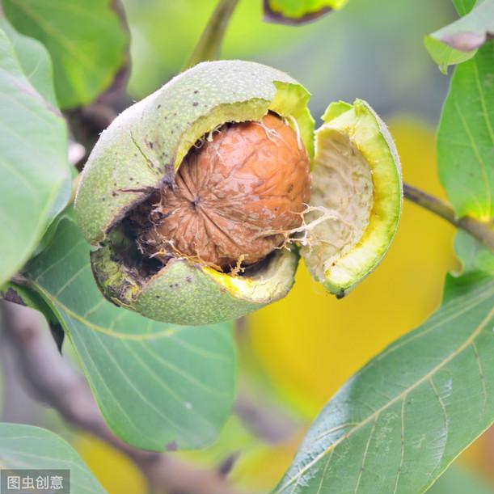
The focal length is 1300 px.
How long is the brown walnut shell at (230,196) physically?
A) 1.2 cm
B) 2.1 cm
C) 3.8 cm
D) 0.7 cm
C

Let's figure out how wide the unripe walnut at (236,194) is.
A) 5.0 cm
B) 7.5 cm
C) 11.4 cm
A

